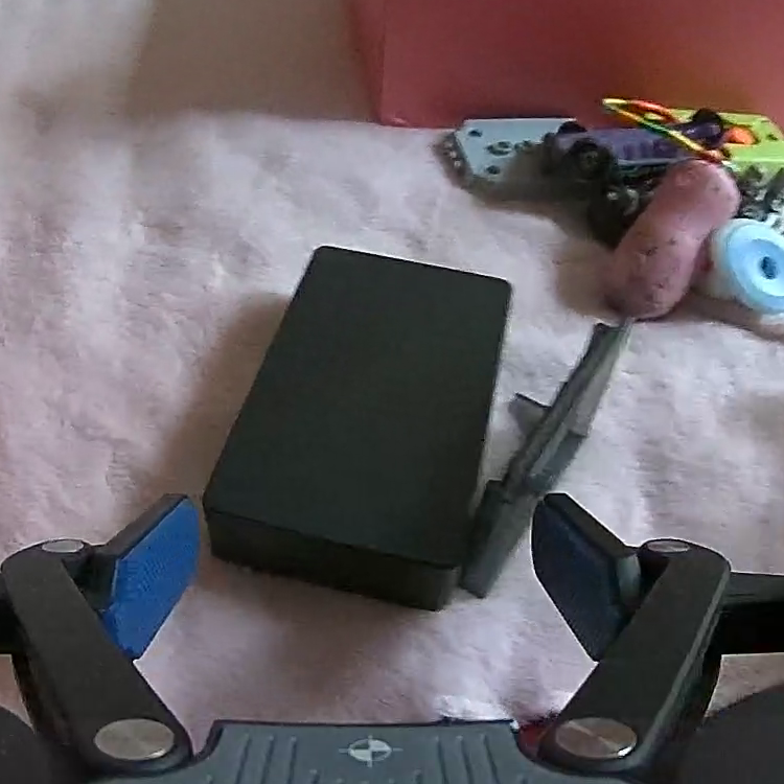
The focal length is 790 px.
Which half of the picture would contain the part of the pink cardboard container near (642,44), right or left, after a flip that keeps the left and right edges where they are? right
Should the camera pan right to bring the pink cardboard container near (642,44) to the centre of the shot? yes
